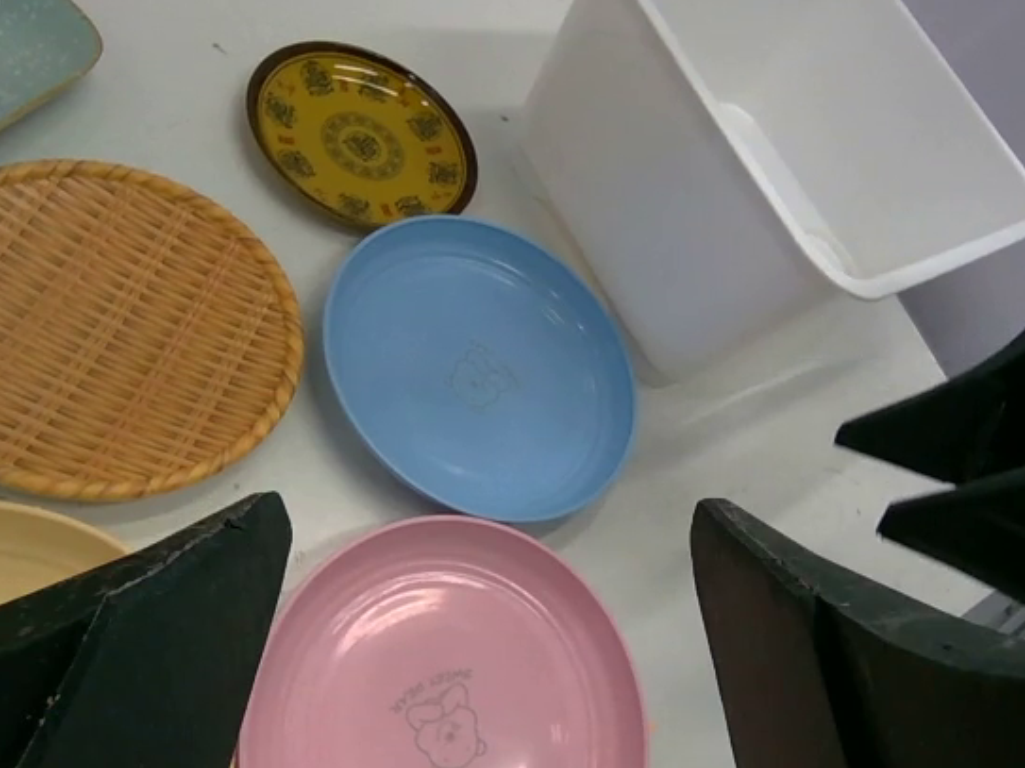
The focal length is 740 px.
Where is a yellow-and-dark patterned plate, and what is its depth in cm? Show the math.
Pixel: (361, 134)
Edges: (266, 59), (455, 212)
Apparent span = √((455 - 266)² + (212 - 59)²) = 243 px
Actual span ≈ 14.9 cm
Distance from the camera = focal length × actual span / apparent span = 740 × 14.9 / 243 = 45.4 cm
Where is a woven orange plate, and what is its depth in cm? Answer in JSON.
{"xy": [114, 338], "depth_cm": 34.6}
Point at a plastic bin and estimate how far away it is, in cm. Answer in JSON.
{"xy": [810, 119], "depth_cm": 66.3}
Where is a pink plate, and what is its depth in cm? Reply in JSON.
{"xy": [444, 723], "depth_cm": 35.6}
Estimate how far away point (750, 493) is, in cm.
52.3
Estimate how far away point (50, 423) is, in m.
0.314
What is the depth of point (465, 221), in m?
0.462
